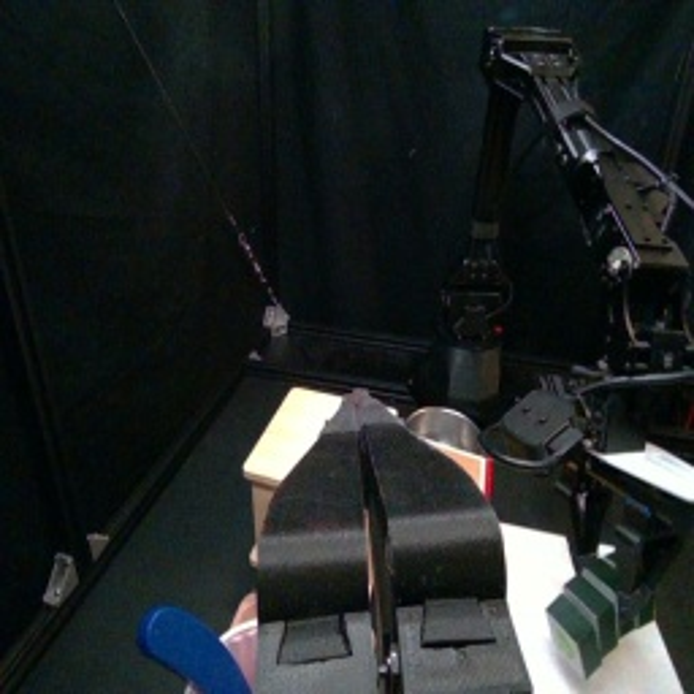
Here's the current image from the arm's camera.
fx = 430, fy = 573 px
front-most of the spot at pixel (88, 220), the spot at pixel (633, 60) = spot at pixel (88, 220)
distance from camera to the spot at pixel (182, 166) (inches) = 25.8
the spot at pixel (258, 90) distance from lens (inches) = 34.4
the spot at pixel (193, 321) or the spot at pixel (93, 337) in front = spot at pixel (93, 337)
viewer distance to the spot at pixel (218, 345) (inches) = 31.4
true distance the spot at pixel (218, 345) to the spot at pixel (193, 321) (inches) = 3.6
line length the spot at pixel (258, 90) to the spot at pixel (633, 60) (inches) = 28.7
